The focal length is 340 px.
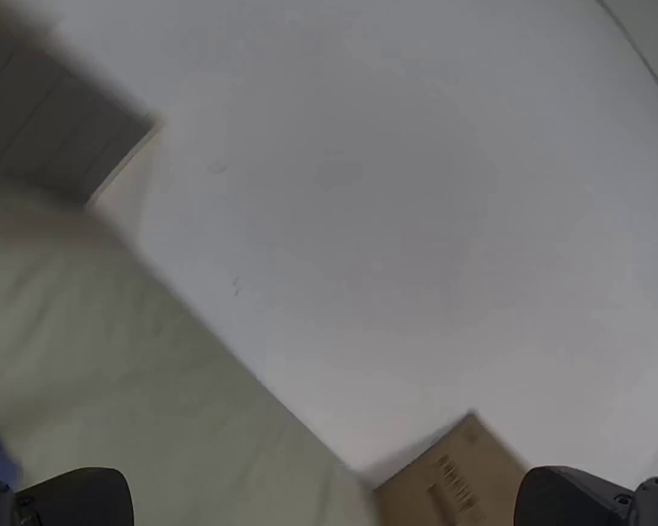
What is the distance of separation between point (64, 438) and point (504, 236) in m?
1.298

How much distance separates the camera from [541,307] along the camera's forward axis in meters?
1.143

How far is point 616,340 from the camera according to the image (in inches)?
45.88

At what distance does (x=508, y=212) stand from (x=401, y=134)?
466 mm

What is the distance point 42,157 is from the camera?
0.643 m

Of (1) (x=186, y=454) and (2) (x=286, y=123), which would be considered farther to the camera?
(2) (x=286, y=123)

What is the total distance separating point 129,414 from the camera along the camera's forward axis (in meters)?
0.438

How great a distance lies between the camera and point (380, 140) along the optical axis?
109.7cm

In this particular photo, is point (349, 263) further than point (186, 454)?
Yes

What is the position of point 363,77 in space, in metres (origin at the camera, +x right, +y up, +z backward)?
(0.117, 0.646, -1.088)

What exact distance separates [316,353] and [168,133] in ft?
2.943

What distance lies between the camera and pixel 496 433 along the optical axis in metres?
1.156

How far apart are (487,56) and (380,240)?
87.1 cm

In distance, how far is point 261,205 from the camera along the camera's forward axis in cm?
107.5

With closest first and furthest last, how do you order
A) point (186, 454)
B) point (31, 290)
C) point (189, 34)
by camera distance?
1. point (31, 290)
2. point (186, 454)
3. point (189, 34)

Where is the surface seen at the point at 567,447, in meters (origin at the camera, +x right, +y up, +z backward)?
(1.120, -0.808, -1.176)

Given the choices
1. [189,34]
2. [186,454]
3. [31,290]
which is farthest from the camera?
[189,34]

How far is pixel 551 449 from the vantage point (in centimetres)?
117.3

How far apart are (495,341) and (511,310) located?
0.129m

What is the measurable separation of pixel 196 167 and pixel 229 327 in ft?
1.758

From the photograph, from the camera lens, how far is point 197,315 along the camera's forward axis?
3.275 ft

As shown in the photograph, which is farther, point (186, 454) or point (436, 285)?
point (436, 285)

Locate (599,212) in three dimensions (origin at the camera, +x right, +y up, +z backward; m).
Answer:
(1.120, 0.251, -1.143)
